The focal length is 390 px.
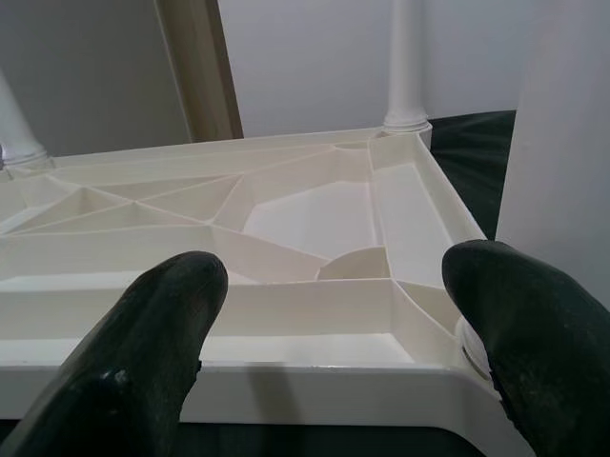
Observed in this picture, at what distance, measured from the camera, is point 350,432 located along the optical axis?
0.470 ft

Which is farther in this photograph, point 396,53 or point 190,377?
point 396,53

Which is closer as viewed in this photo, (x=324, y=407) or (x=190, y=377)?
(x=190, y=377)

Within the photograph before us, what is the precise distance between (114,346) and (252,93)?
1.754 feet

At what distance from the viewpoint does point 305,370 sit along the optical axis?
137mm

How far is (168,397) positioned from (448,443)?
109 mm

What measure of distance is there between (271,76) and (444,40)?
8.88 inches

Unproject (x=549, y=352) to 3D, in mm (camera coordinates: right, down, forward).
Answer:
(40, 21, 64)

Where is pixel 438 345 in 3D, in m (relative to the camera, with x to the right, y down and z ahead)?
(0.048, 0.044, 0.139)

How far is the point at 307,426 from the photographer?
0.148m

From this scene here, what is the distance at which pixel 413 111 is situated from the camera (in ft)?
1.544

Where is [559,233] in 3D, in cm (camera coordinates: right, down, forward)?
(6.0, 0.2, 9.2)

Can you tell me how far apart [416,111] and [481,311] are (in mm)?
426

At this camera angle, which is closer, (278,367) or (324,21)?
(278,367)

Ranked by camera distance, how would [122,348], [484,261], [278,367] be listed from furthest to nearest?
1. [278,367]
2. [484,261]
3. [122,348]

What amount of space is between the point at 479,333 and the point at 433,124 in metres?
0.442

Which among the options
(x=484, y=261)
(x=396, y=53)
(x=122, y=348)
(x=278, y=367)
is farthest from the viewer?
(x=396, y=53)

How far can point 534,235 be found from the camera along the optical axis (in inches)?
3.80

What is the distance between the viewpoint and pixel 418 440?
0.136 metres

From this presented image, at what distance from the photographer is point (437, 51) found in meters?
0.451

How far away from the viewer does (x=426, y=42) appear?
0.452 metres

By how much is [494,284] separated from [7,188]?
511 millimetres

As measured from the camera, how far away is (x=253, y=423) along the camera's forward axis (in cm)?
15.0
